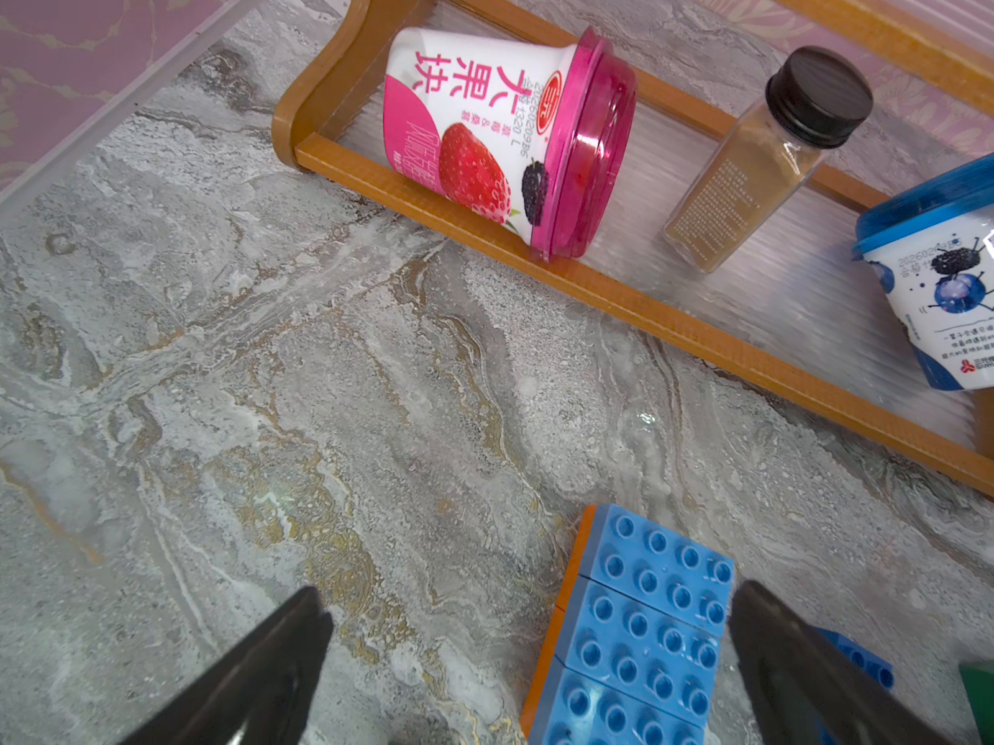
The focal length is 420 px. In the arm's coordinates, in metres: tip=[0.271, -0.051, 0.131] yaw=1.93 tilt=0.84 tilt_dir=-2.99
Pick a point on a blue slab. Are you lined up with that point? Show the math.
Blue slab: pixel (641, 560)
Where the gripper would land if lowered vertically: (476, 563)
Error right in the image ≈ 0.068 m
Error up in the image ≈ 0.002 m
Image right, in the arm's axes = (cos(yaw), sin(yaw)) = (cos(1.93), sin(1.93)) = (-0.352, 0.936)
Image up, in the arm's axes = (-sin(yaw), cos(yaw)) = (-0.936, -0.352)
Move = error right × image right + error up × image up = 0.068 × (-0.352, 0.936) + 0.002 × (-0.936, -0.352) = (-0.026, 0.063) m
Goal = tip + move = (0.271, -0.051) + (-0.026, 0.063) = (0.245, 0.012) m
Length of the move = √((-0.026)² + 0.063²) = 0.068 m
Lined up (within 0.02 m)? 0.068 ≥ 0.02, so no
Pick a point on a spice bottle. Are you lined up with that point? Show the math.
Spice bottle: pixel (815, 104)
Where the gripper would land if lowered vertically: (476, 563)
Error right in the image ≈ 0.121 m
Error up in the image ≈ 0.169 m
Image right, in the arm's axes = (cos(yaw), sin(yaw)) = (cos(1.93), sin(1.93)) = (-0.352, 0.936)
Image up, in the arm's axes = (-sin(yaw), cos(yaw)) = (-0.936, -0.352)
Move = error right × image right + error up × image up = 0.121 × (-0.352, 0.936) + 0.169 × (-0.936, -0.352) = (-0.201, 0.054) m
Goal = tip + move = (0.271, -0.051) + (-0.201, 0.054) = (0.070, 0.003) m
Length of the move = √((-0.201)² + 0.054²) = 0.208 m
Lined up (within 0.02 m)? 0.208 ≥ 0.02, so no
